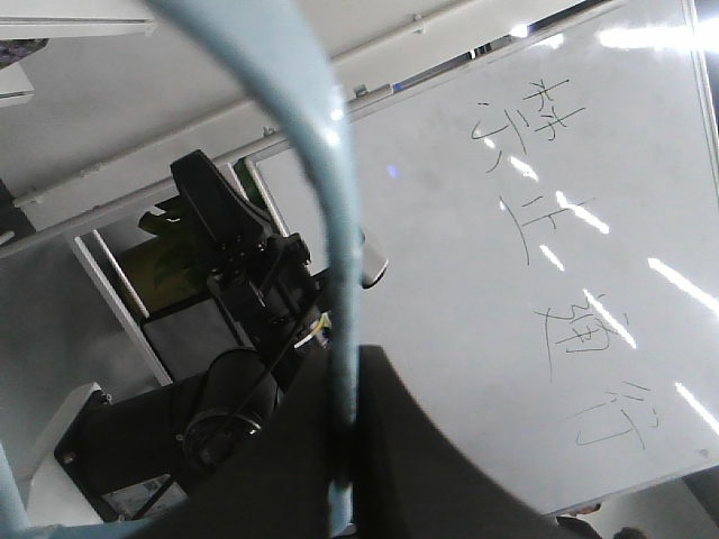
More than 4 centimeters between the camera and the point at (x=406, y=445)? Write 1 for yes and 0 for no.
1
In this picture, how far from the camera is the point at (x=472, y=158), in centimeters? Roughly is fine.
110
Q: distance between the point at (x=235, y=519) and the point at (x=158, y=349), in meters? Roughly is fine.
1.28
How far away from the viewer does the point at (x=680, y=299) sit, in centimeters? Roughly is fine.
118
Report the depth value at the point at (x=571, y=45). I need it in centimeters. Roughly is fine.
102
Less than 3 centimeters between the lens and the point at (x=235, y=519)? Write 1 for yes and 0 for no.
0
